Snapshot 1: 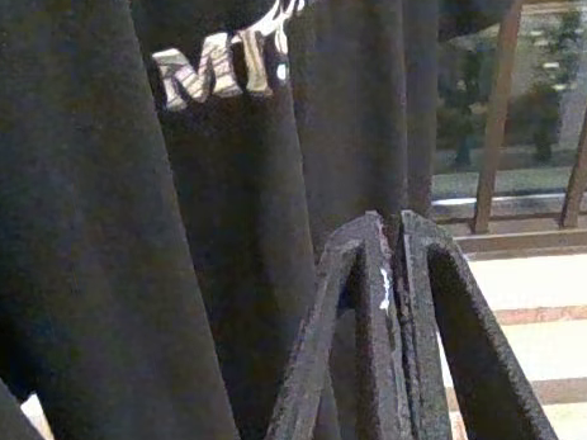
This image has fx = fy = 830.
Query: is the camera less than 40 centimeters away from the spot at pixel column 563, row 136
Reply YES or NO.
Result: NO.
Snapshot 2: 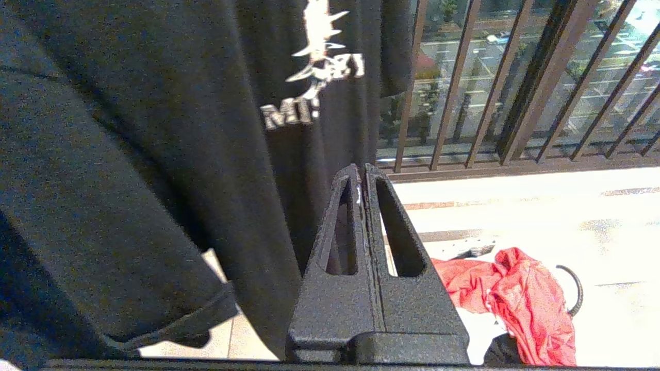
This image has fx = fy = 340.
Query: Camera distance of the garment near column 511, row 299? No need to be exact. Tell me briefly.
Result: That's 79 centimeters.
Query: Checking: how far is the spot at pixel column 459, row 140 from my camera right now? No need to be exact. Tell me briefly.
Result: That's 113 centimeters.
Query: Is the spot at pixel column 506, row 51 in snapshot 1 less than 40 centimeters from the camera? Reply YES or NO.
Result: NO.
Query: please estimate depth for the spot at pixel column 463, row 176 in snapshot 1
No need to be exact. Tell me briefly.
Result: I'd say 114 centimeters.
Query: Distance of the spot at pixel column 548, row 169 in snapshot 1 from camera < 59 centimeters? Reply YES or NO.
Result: NO.
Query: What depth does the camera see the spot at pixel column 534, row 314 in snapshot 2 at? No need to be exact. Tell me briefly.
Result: Somewhere near 76 centimeters.
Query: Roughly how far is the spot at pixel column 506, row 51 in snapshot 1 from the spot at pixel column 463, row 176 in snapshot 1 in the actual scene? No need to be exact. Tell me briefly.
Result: Roughly 21 centimeters.
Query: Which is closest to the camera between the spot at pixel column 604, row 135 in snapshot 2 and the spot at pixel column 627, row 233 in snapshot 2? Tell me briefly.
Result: The spot at pixel column 604, row 135 in snapshot 2, by the look of it.
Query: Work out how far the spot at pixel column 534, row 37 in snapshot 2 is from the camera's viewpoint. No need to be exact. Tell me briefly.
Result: Close to 88 centimeters.
